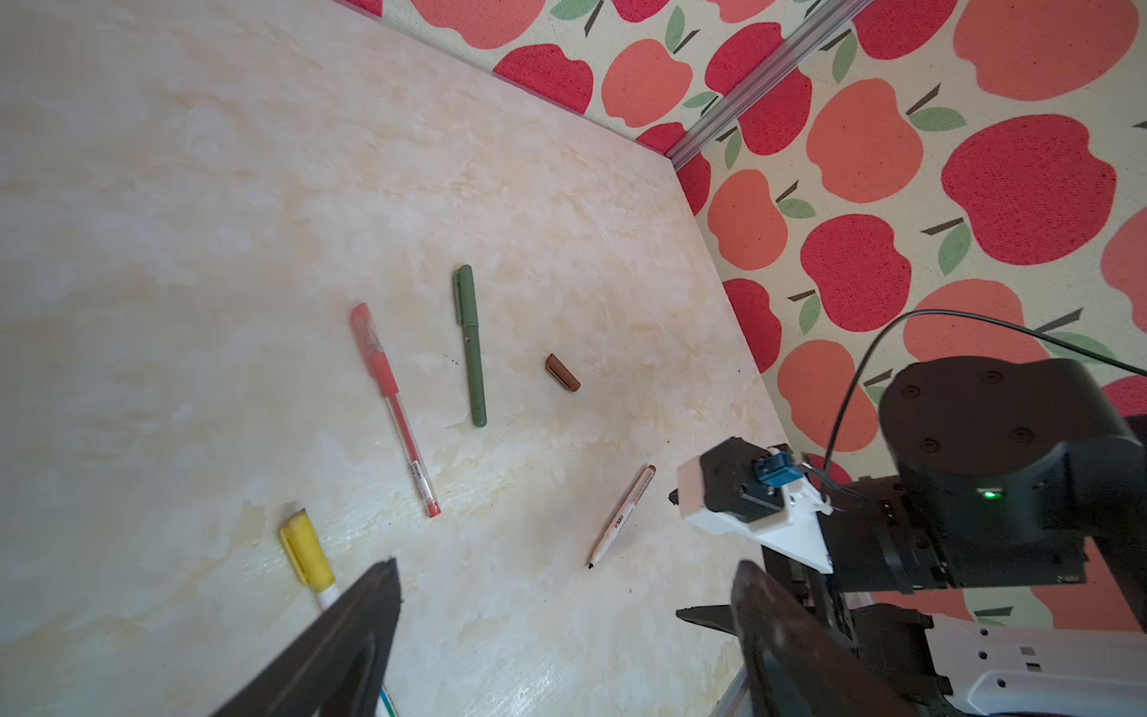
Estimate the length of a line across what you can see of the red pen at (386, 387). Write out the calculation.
Actual size ≈ 14.9 cm
Edge pixels: (356, 307), (434, 516)
Apparent size = √((434 - 356)² + (516 - 307)²) = 223 px
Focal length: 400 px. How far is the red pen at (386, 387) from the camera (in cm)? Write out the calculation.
Depth = focal length · actual size / apparent size = 400 · 14.9 / 223 = 26.7 cm
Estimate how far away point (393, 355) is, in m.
0.301
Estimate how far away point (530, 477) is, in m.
0.337
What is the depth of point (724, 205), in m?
0.825
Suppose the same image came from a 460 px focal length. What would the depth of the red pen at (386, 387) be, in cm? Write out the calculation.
Depth = focal length · actual size / apparent size = 460 · 14.9 / 223 = 30.7 cm
